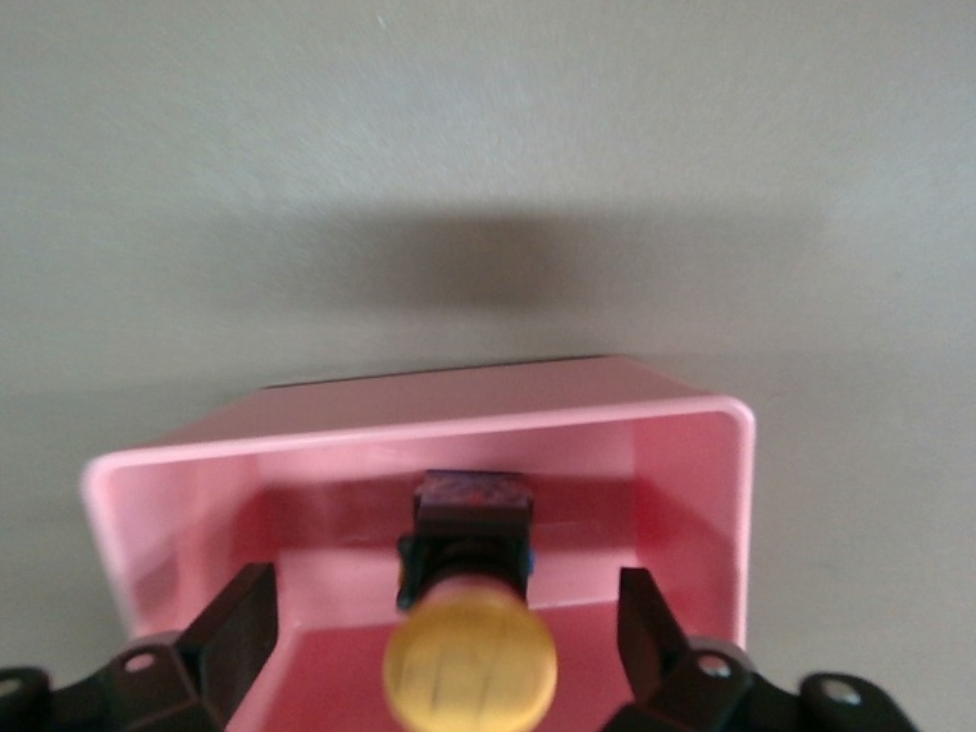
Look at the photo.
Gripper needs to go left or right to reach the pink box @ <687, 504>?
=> Right
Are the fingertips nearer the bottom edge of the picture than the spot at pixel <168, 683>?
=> No
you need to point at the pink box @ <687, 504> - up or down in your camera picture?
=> Up
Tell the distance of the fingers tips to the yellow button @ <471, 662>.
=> 1.5 inches
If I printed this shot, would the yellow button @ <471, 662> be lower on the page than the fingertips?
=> Yes
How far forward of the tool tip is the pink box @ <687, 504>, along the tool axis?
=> 0.3 inches
